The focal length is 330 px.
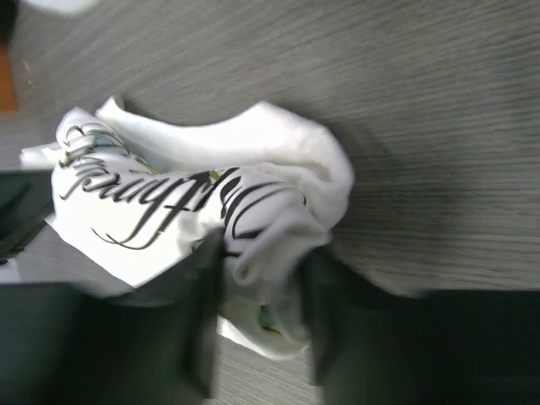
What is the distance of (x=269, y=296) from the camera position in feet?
0.36

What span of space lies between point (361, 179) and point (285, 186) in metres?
0.04

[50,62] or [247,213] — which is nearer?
[247,213]

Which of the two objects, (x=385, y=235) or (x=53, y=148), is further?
(x=53, y=148)

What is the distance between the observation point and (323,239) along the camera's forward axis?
11.7 centimetres

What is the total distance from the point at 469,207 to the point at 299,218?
0.06 m

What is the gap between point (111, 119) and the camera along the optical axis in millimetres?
233

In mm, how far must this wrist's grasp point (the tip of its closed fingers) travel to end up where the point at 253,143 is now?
49

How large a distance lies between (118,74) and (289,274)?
210 millimetres

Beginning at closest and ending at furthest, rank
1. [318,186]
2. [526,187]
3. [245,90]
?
[526,187]
[318,186]
[245,90]

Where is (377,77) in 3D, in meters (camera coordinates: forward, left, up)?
(0.127, -0.041, 0.048)

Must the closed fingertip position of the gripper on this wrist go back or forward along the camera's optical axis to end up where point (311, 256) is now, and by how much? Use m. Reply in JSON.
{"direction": "back", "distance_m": 0.037}

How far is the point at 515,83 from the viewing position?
0.333 feet

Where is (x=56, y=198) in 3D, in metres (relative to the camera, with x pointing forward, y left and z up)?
(0.220, 0.145, 0.002)

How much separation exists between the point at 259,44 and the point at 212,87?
3.9 centimetres

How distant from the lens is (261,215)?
0.11 metres

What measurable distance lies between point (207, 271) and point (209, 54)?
0.430 ft

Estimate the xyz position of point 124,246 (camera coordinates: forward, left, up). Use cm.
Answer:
(16.6, 7.4, -2.3)

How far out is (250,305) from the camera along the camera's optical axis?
0.364 feet

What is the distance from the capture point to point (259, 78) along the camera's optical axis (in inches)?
6.37

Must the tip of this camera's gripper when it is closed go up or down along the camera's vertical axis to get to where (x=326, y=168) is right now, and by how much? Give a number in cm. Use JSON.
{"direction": "up", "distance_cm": 3.2}

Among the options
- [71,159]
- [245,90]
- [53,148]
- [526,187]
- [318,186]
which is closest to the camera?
[526,187]

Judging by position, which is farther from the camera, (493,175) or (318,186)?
(318,186)

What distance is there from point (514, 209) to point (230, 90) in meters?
0.14

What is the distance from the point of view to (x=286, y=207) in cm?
11.4

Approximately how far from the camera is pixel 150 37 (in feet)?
0.68

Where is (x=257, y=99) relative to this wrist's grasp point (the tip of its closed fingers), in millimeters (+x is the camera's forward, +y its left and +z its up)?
(15, 4, 69)
